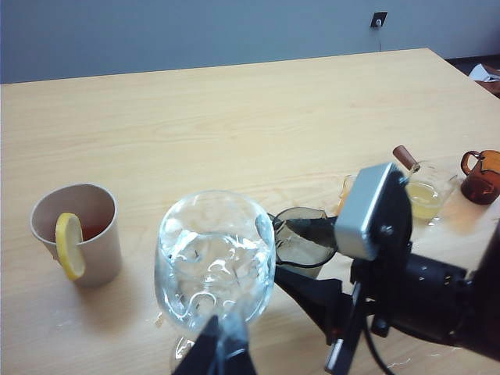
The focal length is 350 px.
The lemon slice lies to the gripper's left.
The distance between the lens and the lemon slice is 293 mm.
